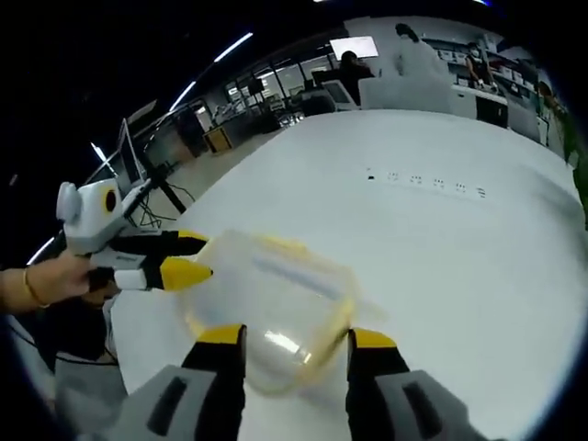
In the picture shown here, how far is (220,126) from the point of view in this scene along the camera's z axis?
371.9 centimetres

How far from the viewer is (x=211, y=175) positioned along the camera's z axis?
10.375ft

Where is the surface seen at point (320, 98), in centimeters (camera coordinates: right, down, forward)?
(51.4, -283.3, 326.4)

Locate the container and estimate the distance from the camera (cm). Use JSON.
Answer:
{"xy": [271, 308], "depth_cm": 18.2}

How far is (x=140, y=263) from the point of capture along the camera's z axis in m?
0.137

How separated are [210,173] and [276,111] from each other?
2.317 m

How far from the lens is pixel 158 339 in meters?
0.224

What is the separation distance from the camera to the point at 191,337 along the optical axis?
0.213m

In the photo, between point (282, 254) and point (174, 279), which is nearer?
point (174, 279)

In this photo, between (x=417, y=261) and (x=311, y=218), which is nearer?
(x=417, y=261)

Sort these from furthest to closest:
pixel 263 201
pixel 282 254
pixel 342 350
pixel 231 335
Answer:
pixel 263 201 → pixel 282 254 → pixel 342 350 → pixel 231 335

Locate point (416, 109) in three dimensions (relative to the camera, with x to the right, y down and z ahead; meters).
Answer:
(0.525, -0.544, 0.582)

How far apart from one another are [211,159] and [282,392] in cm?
501.4

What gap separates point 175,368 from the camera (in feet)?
0.167

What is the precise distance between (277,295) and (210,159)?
5.005 metres

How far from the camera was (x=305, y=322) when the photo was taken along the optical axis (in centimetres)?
16.3

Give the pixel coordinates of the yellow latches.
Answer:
(280, 243)

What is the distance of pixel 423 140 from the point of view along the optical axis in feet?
1.236

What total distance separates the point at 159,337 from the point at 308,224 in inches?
12.32
